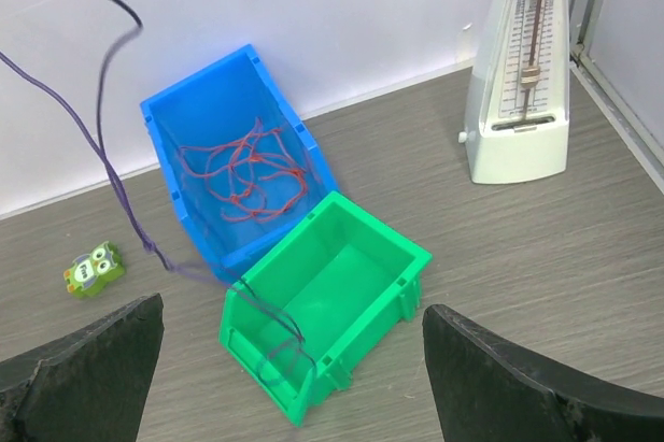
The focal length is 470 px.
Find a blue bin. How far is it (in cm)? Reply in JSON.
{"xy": [203, 113], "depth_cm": 58.2}
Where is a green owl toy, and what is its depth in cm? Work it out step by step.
Pixel: (96, 269)
Endpoints: (66, 286), (119, 257)
Apparent size = √((119 − 66)² + (286 − 257)²) = 60 px
Actual size ≈ 7.3 cm
Distance from the camera = focal length × actual size / apparent size = 470 × 7.3 / 60 = 57.2 cm
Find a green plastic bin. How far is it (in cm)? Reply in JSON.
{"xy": [339, 271], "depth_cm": 49.2}
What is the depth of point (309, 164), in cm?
49.8
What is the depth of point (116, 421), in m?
0.114
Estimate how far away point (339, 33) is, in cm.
56.1
